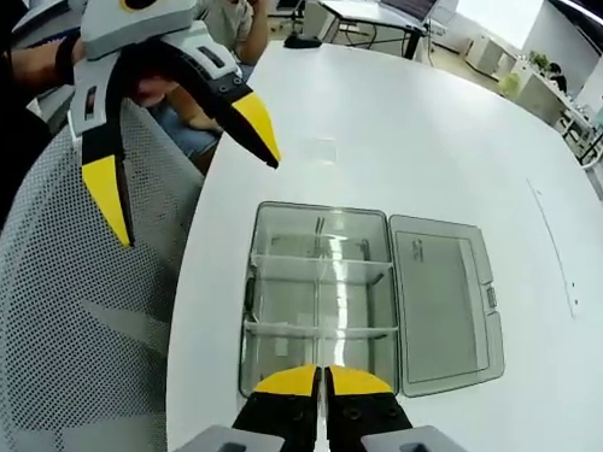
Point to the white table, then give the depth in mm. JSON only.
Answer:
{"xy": [390, 116], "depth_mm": 397}

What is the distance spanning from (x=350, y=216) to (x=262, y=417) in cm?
19.2

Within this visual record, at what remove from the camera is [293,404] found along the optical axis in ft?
0.224

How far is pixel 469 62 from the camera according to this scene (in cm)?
283.5

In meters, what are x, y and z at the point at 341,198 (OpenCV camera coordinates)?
(0.046, -0.032, 0.291)

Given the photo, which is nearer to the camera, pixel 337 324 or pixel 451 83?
pixel 337 324

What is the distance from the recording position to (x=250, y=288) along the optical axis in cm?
18.5

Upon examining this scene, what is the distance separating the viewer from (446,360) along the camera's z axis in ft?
0.551

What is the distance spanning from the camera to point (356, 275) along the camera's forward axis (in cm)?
21.8

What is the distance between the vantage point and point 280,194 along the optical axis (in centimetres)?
28.9

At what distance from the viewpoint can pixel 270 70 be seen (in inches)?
18.30

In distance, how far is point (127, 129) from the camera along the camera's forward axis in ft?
0.616

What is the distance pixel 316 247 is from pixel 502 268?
0.251 meters

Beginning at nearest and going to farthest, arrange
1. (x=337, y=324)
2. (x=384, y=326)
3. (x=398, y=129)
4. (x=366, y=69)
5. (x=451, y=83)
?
(x=384, y=326) < (x=337, y=324) < (x=398, y=129) < (x=366, y=69) < (x=451, y=83)

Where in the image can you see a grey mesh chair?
[64,321]

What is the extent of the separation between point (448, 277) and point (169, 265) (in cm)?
29.0

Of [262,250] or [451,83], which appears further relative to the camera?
[451,83]

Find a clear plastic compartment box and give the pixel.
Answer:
[269, 303]

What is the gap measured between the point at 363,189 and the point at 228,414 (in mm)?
280

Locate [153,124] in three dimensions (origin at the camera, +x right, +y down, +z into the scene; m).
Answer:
(-0.157, -0.112, 0.223)
